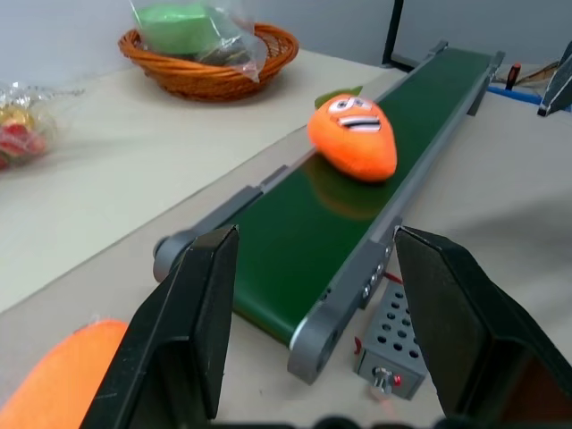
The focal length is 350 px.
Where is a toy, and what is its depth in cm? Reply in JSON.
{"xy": [355, 138], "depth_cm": 25.9}
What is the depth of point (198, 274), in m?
0.07
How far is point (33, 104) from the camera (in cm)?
38.6
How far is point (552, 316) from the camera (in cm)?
26.4
